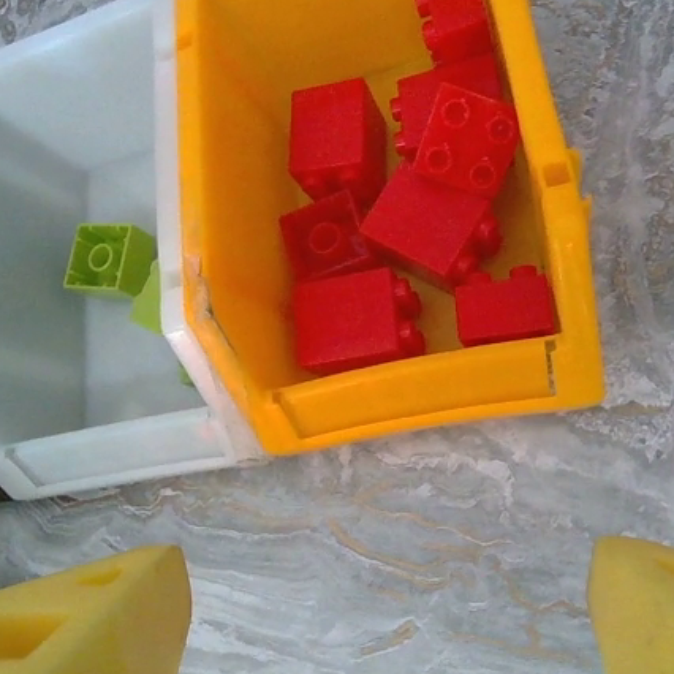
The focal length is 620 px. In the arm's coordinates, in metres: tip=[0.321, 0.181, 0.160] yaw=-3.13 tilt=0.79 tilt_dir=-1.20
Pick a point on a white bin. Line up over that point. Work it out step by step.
White bin: pixel (48, 147)
Where the gripper would land: (521, 537)
Offset right in the image ≈ -0.207 m
Offset up in the image ≈ 0.186 m
Image right, in the arm's axes = (cos(yaw), sin(yaw)) = (cos(-3.13), sin(-3.13)) = (-1.000, -0.012)
Image up, in the arm's axes = (-sin(yaw), cos(yaw)) = (0.012, -1.000)
Move = offset right × image right + offset up × image up = -0.207 × (-1.000, -0.012) + 0.186 × (0.012, -1.000) = (0.209, -0.184) m
Goal = tip + move = (0.321, 0.181) + (0.209, -0.184) = (0.530, -0.003) m
Length of the move = √(0.209² + (-0.184)²) = 0.278 m
Lined up to begin with (within 0.02 m)? 0.278 ≥ 0.02, so no
